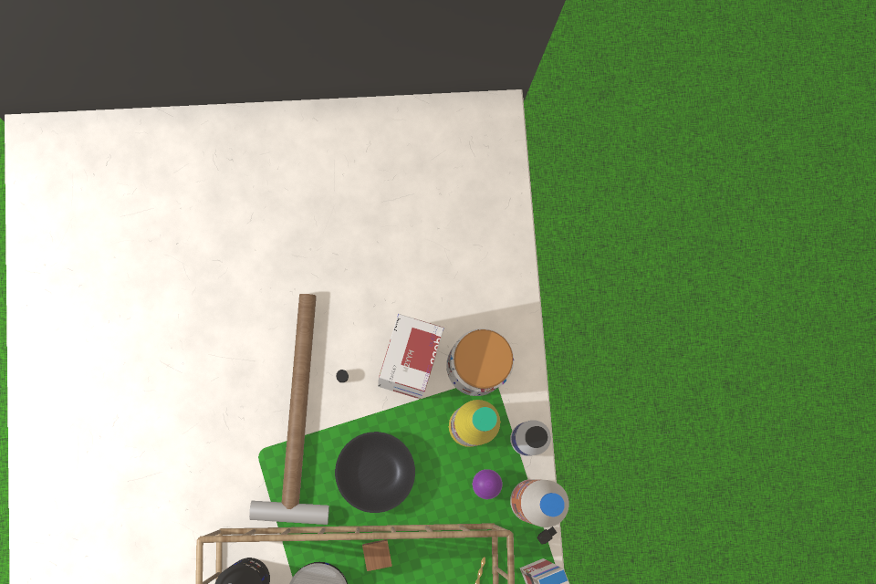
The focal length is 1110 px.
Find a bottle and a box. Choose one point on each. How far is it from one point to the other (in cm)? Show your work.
Bottle: pixel (539, 502), depth ≈ 143.9 cm
Box: pixel (410, 356), depth ≈ 146.8 cm
Difference in the image plane ≈ 25.3 cm
Depth difference = 146.8 − 143.9 = 2.9 cm
Distance = √(difference in the image plane² + depth difference²) = √(25.3² + 2.9²) = 25.5 cm
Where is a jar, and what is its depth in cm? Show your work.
Location: (480, 362)
Opposite edges: (455, 387), (504, 338)
Apparent size = √((504 − 455)² + (387 − 338)²) = 69 px
Real size ≈ 9.8 cm
Distance = focal length × real size ÷ apparent size = 1110 × 9.8 ÷ 69 = 157.7 cm
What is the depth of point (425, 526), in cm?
158.1
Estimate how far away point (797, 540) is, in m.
2.254
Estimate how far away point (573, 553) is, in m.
2.223
